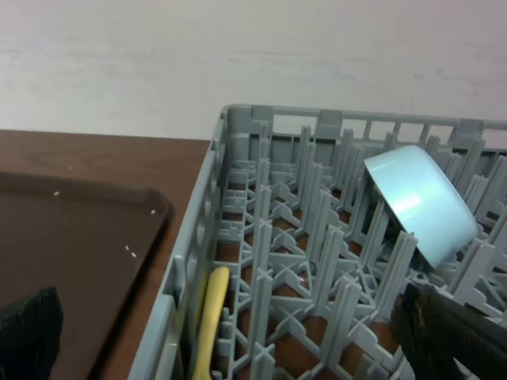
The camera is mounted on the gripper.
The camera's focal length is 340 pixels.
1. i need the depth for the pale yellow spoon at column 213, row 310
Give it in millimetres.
265 mm.
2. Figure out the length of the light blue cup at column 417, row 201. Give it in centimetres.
Around 10.2 cm long.
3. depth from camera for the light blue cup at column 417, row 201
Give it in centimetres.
Roughly 27.9 cm from the viewpoint.
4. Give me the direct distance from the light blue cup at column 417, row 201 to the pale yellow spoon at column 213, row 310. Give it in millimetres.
187 mm
